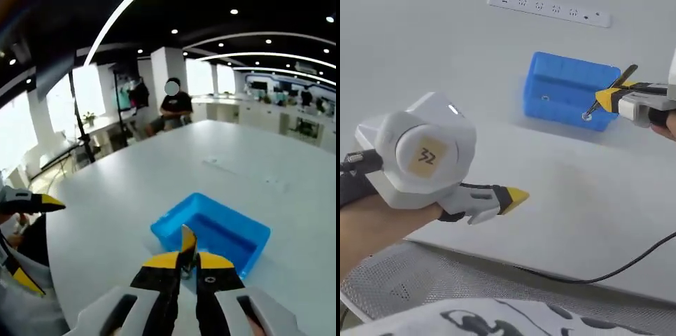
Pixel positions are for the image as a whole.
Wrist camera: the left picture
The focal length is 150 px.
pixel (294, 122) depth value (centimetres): 266.8
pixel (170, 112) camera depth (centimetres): 204.3
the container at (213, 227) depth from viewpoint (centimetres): 26.7
